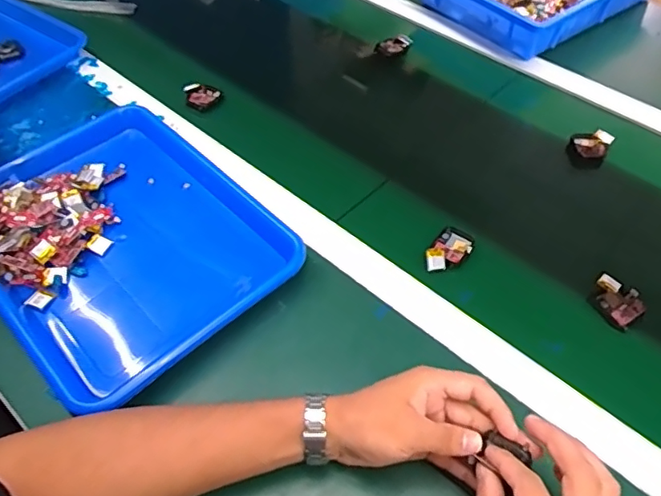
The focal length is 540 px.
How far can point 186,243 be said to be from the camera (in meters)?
0.568

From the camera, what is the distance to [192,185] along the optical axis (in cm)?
61.5

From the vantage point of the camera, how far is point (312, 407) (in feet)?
1.326

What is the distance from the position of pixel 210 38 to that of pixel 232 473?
124.6 cm

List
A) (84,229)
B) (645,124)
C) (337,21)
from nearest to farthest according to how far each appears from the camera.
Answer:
(84,229) → (645,124) → (337,21)

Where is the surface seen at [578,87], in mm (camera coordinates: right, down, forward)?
(355, -228, 768)

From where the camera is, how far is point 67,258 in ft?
1.787

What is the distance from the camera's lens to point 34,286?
0.529 metres

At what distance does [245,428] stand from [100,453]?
0.325 ft

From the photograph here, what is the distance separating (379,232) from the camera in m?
0.574

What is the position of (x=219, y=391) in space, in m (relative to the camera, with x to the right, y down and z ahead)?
(-0.099, 0.127, 0.487)

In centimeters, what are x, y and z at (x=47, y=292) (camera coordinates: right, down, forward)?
(-27.0, 4.3, 52.7)

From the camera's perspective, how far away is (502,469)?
0.359 metres

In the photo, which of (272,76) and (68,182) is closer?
(68,182)

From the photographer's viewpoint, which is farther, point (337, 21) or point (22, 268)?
point (337, 21)

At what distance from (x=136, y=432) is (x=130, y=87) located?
51.0 cm

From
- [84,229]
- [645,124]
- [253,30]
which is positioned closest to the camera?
[84,229]

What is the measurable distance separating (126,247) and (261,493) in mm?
285

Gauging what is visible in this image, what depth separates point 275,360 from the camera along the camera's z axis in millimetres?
509

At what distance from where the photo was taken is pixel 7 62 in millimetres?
764

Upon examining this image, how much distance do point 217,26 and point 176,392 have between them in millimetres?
1137

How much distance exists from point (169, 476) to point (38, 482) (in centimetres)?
8.2

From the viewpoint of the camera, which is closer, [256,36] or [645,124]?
[645,124]
